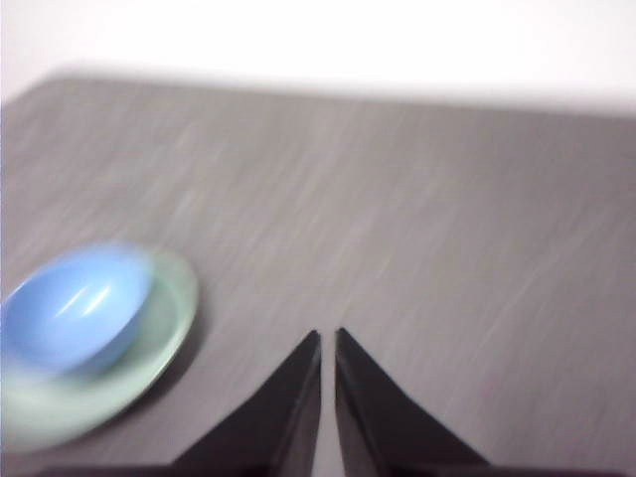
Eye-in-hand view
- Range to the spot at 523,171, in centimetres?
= 64.4
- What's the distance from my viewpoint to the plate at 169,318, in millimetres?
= 466
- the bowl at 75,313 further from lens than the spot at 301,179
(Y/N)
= N.
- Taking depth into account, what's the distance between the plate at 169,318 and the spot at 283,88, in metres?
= 0.549
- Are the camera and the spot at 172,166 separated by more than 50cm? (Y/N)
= Y.
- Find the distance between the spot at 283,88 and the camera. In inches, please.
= 34.0
